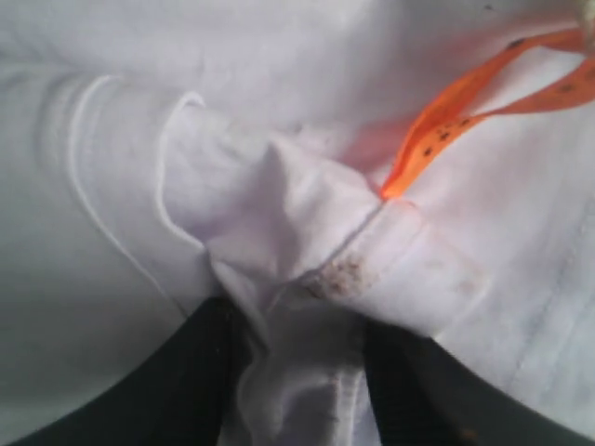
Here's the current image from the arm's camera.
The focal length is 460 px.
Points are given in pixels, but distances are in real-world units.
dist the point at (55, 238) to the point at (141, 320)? Around 1.1 inches
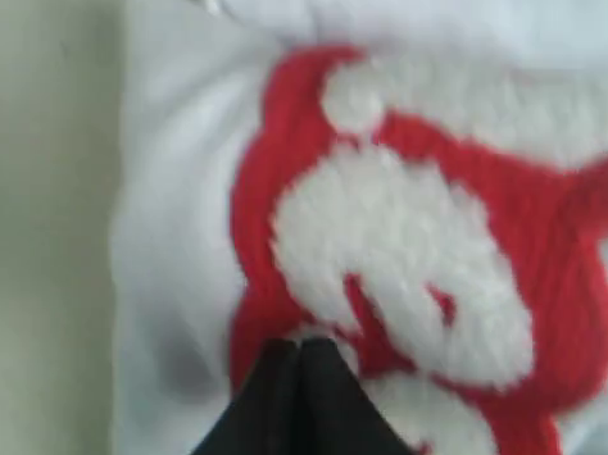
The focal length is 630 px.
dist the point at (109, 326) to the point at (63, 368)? Around 0.9 inches
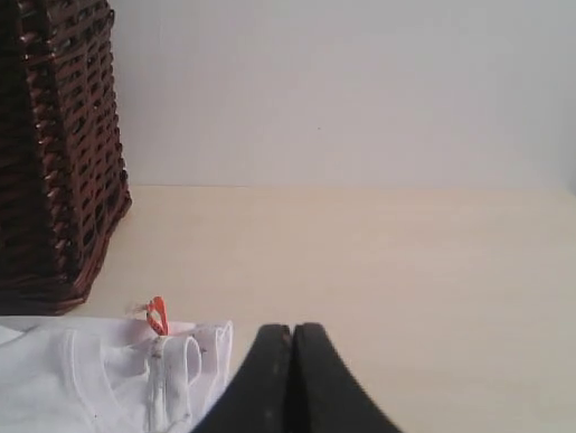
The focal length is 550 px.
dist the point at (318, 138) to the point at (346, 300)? Around 10.1 inches
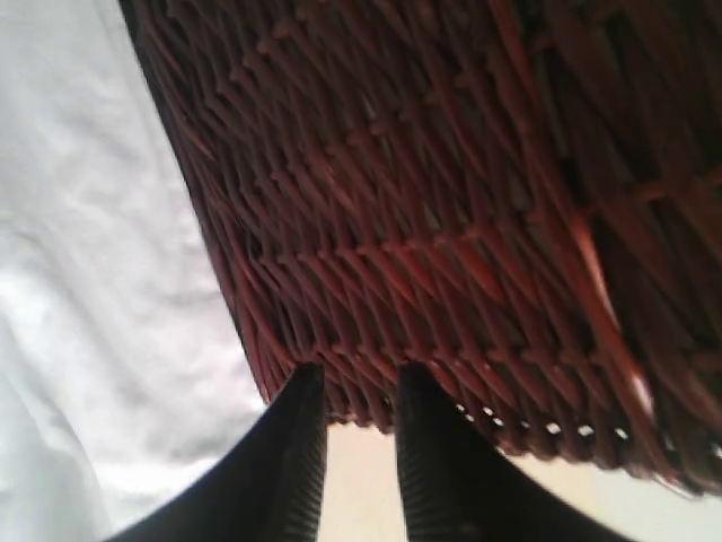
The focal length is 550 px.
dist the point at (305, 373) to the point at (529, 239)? Around 2.9 inches
